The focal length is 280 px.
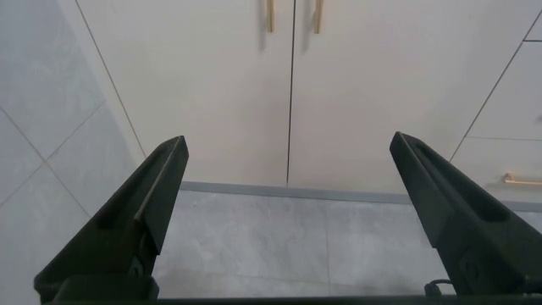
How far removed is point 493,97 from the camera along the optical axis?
1.913 ft

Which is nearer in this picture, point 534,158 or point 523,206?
point 534,158

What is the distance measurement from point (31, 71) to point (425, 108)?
0.770 metres

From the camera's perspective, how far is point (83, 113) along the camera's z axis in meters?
0.576

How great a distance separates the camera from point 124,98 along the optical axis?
0.642 m

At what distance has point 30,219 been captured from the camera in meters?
0.468

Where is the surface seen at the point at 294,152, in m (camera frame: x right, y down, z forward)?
(0.062, -0.008, 0.745)

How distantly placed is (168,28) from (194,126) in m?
0.241

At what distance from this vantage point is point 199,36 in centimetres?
53.5

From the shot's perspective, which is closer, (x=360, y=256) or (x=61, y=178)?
(x=61, y=178)

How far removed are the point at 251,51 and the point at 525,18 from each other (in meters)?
0.492

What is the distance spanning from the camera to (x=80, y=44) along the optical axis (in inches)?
21.79

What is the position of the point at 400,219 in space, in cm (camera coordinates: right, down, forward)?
(42.4, 21.0, 89.5)

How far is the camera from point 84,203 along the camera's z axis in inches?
23.34

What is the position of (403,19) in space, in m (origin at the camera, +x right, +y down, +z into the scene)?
(0.237, -0.244, 0.489)

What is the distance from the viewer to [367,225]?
0.885m

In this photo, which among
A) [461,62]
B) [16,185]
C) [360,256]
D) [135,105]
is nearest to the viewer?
[16,185]

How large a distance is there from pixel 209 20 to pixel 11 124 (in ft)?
1.210

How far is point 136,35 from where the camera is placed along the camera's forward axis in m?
0.537

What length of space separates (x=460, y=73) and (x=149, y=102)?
680 millimetres

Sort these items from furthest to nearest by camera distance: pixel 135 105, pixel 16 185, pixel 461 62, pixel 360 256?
pixel 360 256 > pixel 135 105 > pixel 461 62 > pixel 16 185

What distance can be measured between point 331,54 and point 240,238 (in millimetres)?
599

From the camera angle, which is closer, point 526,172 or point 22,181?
point 22,181
